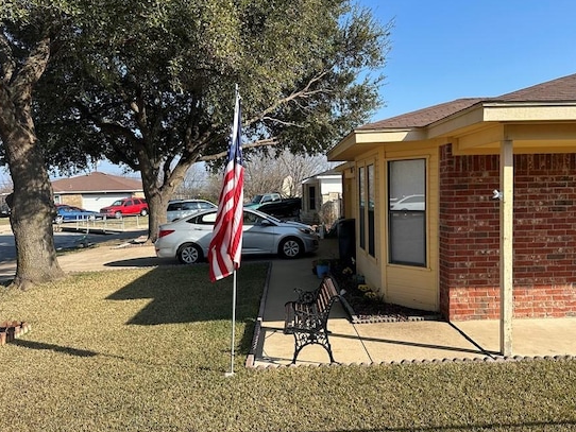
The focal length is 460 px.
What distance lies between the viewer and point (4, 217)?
1967 inches

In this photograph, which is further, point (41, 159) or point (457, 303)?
point (41, 159)

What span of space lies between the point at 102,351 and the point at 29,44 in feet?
36.4

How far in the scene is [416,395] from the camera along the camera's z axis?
13.2 ft

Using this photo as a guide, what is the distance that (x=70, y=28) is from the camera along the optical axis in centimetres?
949

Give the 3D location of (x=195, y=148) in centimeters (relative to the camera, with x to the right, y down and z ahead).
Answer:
(-362, -264, 1822)

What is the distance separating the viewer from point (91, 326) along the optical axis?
682 cm

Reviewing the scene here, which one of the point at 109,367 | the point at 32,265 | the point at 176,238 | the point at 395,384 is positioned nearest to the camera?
the point at 395,384

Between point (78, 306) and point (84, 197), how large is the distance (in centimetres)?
5135

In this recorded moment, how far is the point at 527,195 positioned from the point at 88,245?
18.6 meters

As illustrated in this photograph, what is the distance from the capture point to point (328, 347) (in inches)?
191

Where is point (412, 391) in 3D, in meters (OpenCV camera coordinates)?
(1.12, 1.57, 4.10)

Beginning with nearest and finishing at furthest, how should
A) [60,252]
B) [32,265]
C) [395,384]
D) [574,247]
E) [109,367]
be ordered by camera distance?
[395,384]
[109,367]
[574,247]
[32,265]
[60,252]

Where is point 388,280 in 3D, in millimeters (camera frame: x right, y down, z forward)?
(1549, 1001, 7117)

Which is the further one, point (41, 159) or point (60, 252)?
point (60, 252)

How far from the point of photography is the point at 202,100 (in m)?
13.0

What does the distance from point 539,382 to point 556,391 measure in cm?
19

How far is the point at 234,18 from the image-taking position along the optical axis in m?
10.1

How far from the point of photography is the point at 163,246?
12.7 m

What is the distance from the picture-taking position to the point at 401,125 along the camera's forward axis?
252 inches

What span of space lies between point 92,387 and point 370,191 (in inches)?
209

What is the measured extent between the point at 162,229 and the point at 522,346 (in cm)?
996

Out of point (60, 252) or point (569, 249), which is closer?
point (569, 249)
